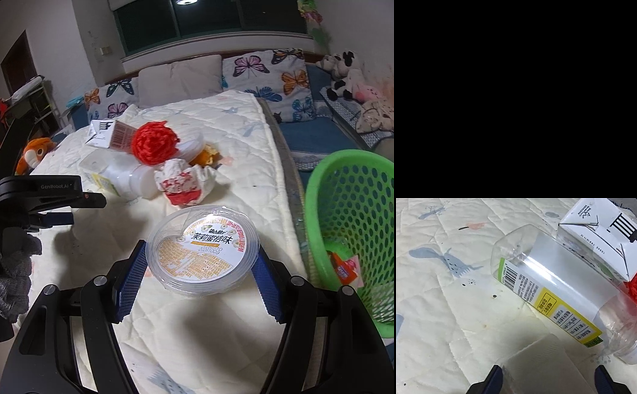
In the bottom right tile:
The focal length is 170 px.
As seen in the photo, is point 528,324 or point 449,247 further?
point 449,247

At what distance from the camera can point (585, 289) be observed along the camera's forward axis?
15.8 cm

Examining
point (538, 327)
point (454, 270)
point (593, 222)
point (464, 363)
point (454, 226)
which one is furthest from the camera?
point (454, 226)

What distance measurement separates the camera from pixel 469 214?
0.223m

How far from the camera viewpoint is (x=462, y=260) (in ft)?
0.563

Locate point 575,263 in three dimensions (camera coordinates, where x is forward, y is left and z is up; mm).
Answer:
(152, -55, 32)

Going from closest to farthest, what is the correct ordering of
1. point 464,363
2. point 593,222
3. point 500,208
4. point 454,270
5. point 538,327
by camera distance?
point 593,222
point 464,363
point 538,327
point 454,270
point 500,208

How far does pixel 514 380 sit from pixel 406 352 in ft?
0.316

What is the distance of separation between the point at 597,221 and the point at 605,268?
3.8cm

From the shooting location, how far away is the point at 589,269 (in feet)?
0.479

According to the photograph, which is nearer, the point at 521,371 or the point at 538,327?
the point at 521,371

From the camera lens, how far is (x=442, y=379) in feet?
0.357

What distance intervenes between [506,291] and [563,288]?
0.057 metres

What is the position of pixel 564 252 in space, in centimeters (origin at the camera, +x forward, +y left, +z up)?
(15.3, -4.3, 4.2)

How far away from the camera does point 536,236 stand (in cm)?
15.1

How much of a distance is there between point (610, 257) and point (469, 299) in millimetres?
119

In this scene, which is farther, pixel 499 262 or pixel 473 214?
pixel 473 214

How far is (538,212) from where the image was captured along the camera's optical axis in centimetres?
25.0

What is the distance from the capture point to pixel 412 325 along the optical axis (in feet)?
0.421

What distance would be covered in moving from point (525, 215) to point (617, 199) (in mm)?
883

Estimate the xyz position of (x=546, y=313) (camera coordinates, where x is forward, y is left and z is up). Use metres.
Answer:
(0.142, -0.026, -0.015)

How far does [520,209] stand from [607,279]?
182mm

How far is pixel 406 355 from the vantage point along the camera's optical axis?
113 millimetres
